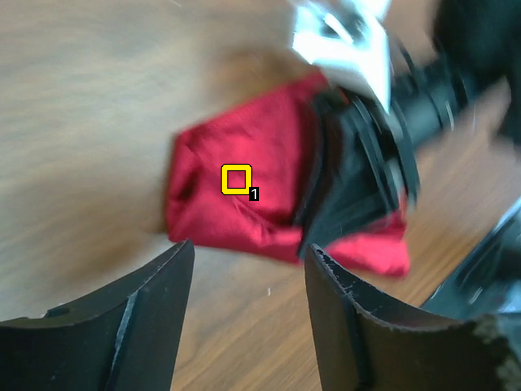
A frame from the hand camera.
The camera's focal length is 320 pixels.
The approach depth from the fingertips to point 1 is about 4 inches.
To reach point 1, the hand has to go left.
